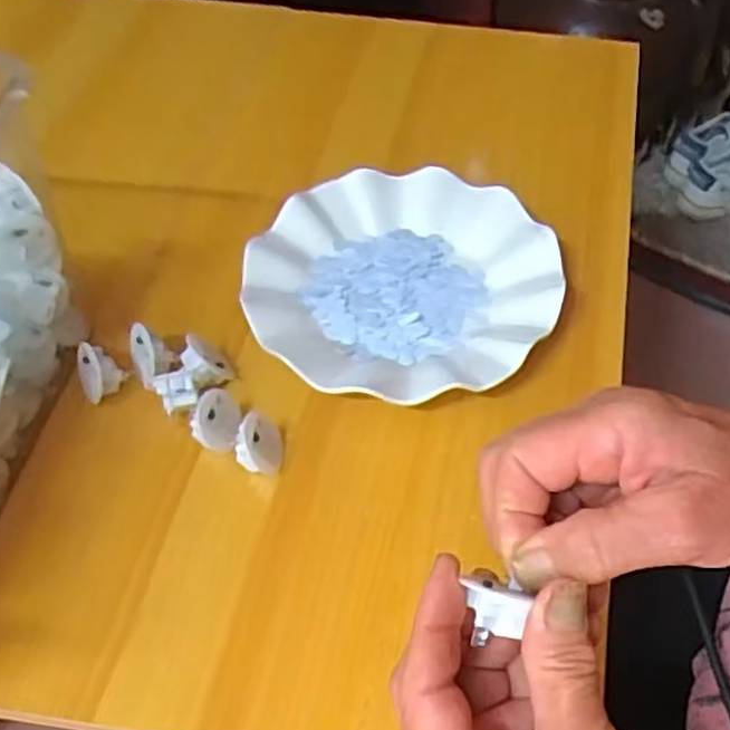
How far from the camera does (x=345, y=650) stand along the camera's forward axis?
0.361 meters

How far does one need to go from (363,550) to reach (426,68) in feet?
1.705

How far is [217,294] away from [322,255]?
68 mm

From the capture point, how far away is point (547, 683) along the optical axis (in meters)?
0.241

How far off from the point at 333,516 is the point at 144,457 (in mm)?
107

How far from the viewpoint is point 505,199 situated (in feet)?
1.703

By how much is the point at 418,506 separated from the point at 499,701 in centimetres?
15.4

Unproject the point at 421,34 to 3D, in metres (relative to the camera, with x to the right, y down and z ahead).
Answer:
(0.053, -0.282, 0.728)

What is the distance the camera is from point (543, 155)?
80.9cm

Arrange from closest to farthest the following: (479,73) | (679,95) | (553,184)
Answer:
(479,73) < (553,184) < (679,95)

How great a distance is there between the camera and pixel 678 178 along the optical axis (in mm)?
1244

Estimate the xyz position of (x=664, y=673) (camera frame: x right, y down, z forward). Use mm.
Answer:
(182, 188, 446)

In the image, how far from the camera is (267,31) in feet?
2.527

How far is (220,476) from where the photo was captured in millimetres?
425

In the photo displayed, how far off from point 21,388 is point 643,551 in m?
0.350

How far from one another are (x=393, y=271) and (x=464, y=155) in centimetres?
37.7

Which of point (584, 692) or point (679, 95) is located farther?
point (679, 95)

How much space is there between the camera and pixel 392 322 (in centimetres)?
47.7

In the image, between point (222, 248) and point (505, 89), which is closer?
point (222, 248)

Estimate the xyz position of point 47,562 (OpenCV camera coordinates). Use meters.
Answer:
(-0.155, 0.100, 0.411)

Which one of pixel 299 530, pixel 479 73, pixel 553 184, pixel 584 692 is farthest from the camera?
pixel 553 184

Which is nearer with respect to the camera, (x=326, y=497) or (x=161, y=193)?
(x=326, y=497)

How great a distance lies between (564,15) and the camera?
117.4cm
